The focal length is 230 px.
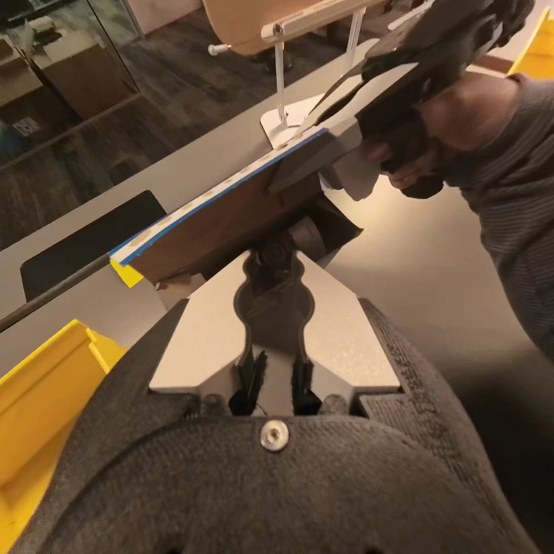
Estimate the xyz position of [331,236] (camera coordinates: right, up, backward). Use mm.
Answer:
(41, 30, -173)

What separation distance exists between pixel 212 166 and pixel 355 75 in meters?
0.354

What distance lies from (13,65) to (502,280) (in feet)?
10.297

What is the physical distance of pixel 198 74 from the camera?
211.6 centimetres

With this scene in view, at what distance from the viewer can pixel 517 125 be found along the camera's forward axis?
146mm

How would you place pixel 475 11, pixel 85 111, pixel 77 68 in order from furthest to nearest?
1. pixel 85 111
2. pixel 77 68
3. pixel 475 11

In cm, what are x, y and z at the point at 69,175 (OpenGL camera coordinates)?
(-151.9, 74.6, -170.0)

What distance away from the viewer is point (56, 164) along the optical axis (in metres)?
1.787

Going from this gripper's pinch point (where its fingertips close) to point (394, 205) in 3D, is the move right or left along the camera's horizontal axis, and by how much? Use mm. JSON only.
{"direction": "right", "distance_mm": 181}

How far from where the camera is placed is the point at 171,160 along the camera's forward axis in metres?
0.485

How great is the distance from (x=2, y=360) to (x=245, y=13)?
22.57 inches

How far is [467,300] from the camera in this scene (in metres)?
0.281

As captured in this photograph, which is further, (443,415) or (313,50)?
(313,50)

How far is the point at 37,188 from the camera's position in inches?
66.28

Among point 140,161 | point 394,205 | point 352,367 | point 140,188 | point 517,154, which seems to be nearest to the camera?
point 352,367

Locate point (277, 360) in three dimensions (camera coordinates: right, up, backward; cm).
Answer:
(0.1, -10.1, -28.0)

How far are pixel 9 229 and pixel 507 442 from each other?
2.401 m

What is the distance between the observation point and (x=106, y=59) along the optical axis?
1869 mm

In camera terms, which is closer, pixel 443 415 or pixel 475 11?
pixel 443 415

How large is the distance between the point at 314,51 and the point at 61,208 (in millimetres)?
2322

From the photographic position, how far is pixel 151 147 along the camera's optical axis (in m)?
1.697

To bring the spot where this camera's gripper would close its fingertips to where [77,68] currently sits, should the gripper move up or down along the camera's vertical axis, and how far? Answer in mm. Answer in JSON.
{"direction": "up", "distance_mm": 1606}

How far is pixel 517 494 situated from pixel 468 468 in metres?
0.273

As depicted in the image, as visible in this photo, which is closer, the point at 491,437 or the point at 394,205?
the point at 491,437

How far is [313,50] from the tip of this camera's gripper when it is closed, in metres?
2.683

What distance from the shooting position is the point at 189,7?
2844 mm

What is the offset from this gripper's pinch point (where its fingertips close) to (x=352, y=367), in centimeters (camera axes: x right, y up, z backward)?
(2.2, -4.2, 8.3)
